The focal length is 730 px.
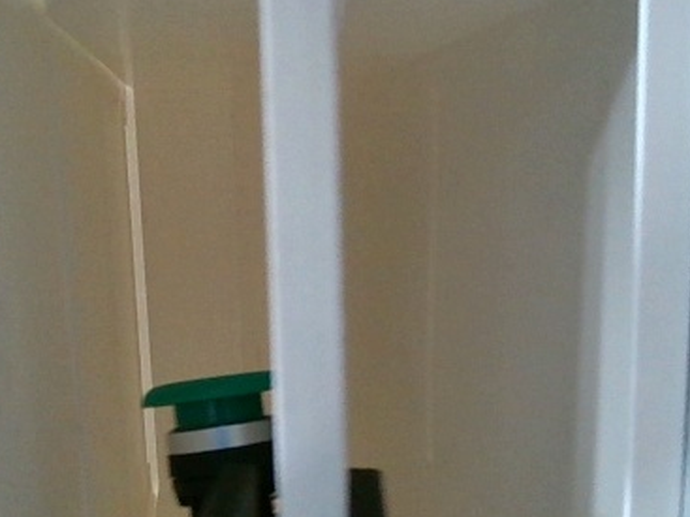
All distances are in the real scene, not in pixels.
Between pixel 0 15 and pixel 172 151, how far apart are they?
276 millimetres

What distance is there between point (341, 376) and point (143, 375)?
338 millimetres

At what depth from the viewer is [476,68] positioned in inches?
8.85

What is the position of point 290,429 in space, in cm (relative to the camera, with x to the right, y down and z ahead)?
(-1.0, 3.1, 13.1)

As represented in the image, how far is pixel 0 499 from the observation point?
136 mm

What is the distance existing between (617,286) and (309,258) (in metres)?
0.067

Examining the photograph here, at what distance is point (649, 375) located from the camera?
145 millimetres

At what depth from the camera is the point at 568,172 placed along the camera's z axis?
0.172 metres

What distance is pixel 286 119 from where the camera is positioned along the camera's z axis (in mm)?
123

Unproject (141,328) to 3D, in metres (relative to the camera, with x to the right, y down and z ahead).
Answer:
(-0.123, 0.042, 0.440)

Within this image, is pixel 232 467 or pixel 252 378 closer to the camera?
pixel 232 467

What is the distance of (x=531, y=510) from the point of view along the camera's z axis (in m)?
0.203

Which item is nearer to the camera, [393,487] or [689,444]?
[689,444]

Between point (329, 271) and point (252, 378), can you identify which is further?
point (252, 378)

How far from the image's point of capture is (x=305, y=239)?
12.7 cm

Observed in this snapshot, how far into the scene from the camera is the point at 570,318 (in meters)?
0.175

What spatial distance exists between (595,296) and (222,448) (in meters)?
0.095

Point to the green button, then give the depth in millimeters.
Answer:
(209, 401), 185 millimeters
